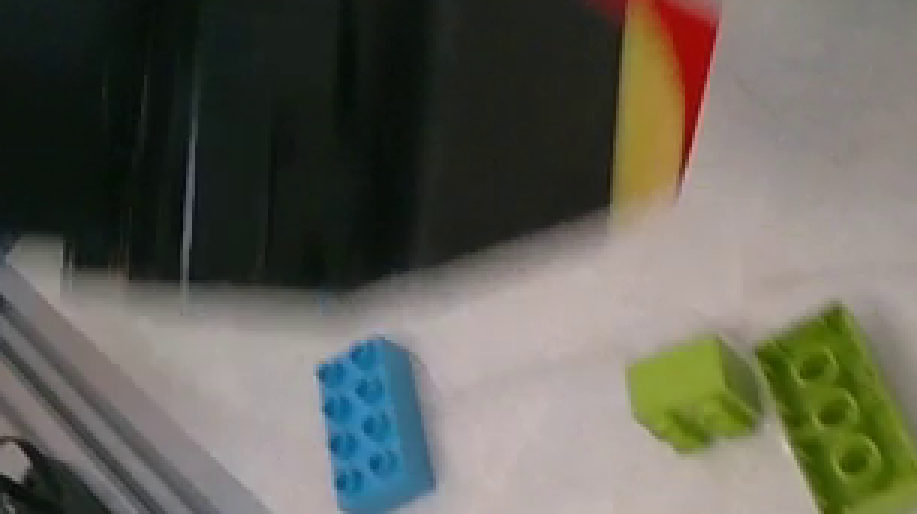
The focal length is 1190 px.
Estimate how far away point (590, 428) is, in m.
0.409
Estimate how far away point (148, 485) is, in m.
0.520
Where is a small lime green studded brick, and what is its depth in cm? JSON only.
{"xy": [696, 392], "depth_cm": 35.5}
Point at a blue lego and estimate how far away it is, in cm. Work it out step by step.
Location: (368, 386)
Edge pixels: (359, 343), (389, 512)
Size in the image = √((389 - 359)² + (512 - 343)²) = 172 px
Actual size ≈ 6.7 cm
Depth = focal length · actual size / size in the image = 1190 · 6.7 / 172 = 46.4 cm
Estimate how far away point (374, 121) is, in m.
0.172
